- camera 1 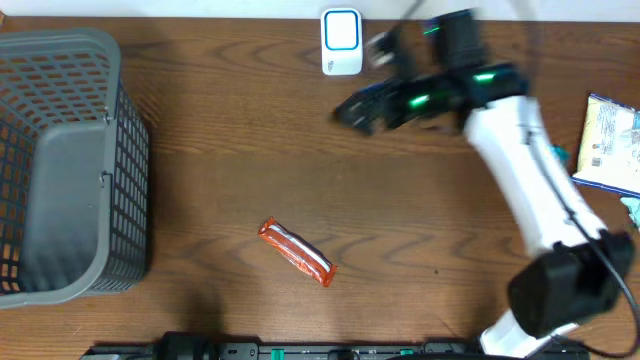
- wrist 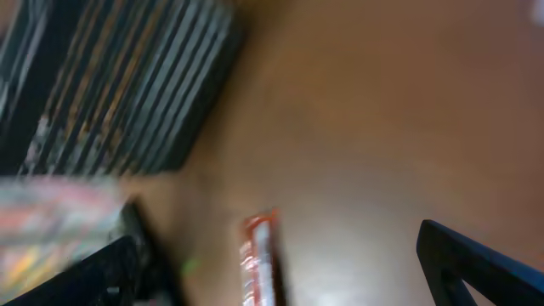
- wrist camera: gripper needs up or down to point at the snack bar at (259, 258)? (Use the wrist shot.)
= down
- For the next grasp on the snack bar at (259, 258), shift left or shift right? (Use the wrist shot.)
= left
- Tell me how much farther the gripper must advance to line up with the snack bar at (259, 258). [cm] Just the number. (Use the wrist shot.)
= 21.8
